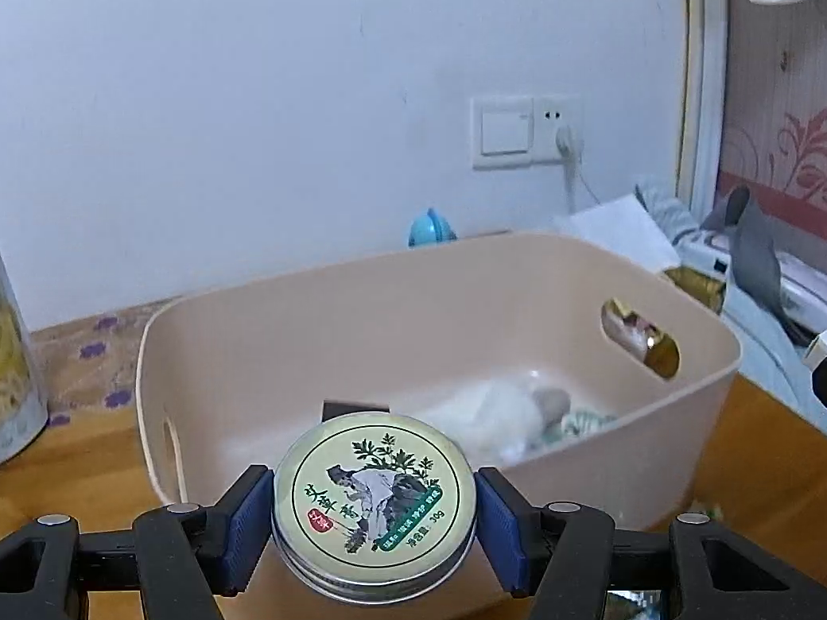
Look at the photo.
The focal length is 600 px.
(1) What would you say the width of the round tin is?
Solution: Width-wise, the round tin comes in at 5 cm.
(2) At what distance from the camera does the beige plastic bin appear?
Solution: The range from the camera to the beige plastic bin is 38 cm.
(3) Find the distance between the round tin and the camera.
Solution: The round tin has a depth from the camera of 14 cm.
